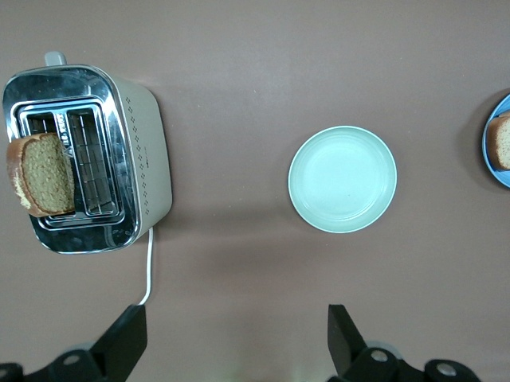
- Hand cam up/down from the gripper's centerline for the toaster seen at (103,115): up
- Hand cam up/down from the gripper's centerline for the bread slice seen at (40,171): up
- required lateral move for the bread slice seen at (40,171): left
